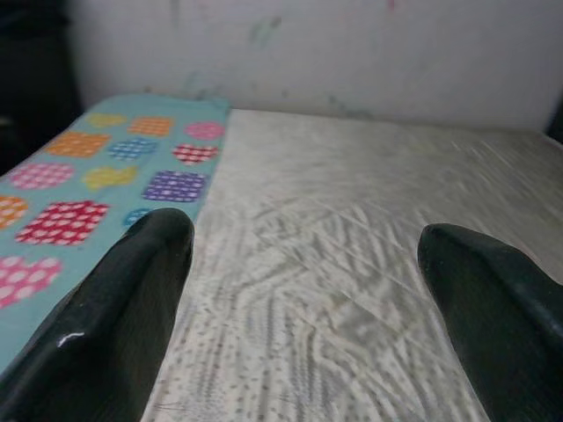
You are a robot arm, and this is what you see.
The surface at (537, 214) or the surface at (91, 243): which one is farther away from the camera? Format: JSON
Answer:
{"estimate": "surface at (537, 214)"}
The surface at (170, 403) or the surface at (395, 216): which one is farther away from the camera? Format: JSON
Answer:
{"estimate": "surface at (395, 216)"}
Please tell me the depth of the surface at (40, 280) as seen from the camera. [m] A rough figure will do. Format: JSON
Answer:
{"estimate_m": 0.59}
